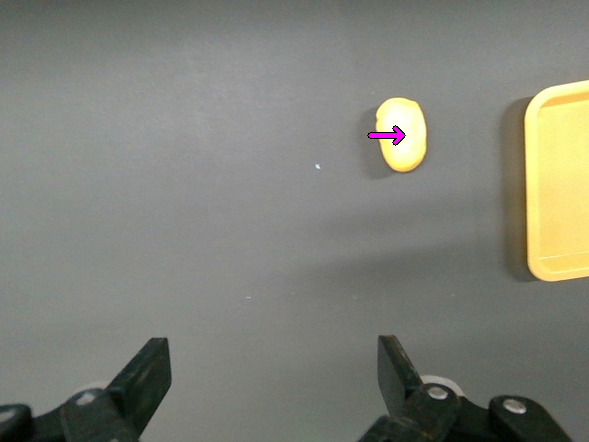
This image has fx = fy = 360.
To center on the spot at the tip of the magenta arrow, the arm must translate right.
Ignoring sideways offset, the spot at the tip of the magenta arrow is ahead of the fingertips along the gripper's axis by 28.9 centimeters.
